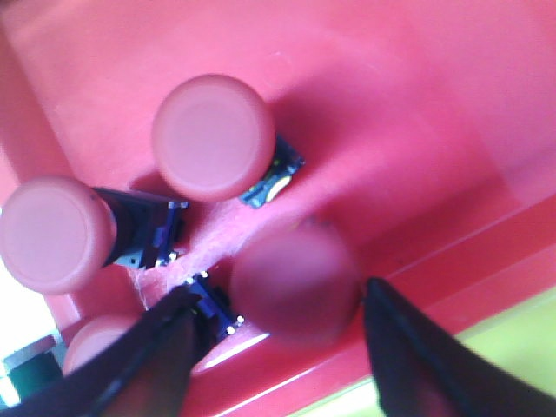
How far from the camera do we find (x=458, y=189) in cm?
18.7

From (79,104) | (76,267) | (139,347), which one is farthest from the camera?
(79,104)

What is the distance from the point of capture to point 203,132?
127 mm

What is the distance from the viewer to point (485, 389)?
0.218 ft

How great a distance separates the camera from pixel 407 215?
190 mm

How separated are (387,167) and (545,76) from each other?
74 millimetres

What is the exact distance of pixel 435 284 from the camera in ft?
0.560

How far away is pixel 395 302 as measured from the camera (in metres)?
0.098

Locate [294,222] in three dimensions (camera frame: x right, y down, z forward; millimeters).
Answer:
(9, 11, 198)

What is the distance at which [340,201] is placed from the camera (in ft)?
0.640

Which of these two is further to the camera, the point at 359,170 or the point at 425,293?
the point at 359,170

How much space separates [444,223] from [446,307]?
41 mm

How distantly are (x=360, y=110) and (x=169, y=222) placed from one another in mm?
99

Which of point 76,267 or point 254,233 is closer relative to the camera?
point 76,267

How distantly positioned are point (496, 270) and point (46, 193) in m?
0.158

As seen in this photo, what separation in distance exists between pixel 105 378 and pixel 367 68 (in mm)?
166

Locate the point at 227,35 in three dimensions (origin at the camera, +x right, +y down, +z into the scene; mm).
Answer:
(-23, -78, 204)

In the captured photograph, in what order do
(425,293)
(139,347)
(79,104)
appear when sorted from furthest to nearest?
(79,104)
(425,293)
(139,347)

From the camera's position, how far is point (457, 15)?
0.188m

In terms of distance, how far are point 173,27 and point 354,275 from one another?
0.505ft

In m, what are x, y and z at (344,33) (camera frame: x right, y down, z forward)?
(0.031, -0.075, 0.196)

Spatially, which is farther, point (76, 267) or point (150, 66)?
point (150, 66)

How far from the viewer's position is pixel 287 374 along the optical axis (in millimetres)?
172
